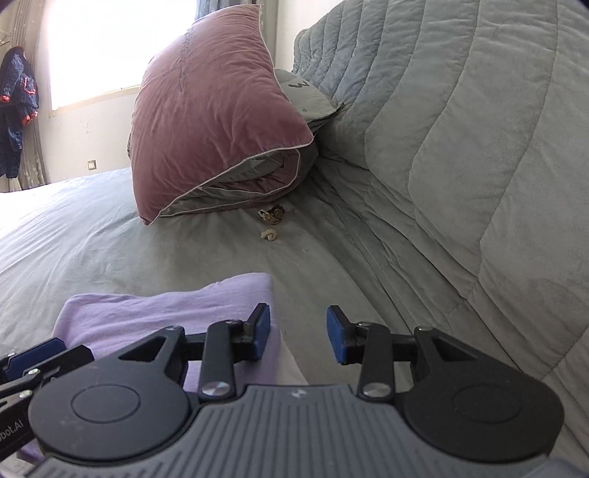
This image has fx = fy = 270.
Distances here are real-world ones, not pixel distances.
The spot at (303, 66) lies at a distance from the spot at (141, 41) of about 1769 millimeters.
The Euclidean distance from the spot at (246, 105) to the spot at (442, 177) measures 308 millimeters.
The straight-line distance between the spot at (464, 145) and the spot at (375, 223) is 230 millimeters.
Seen from the camera, the spot at (375, 223) lies at a depth of 465 millimeters.
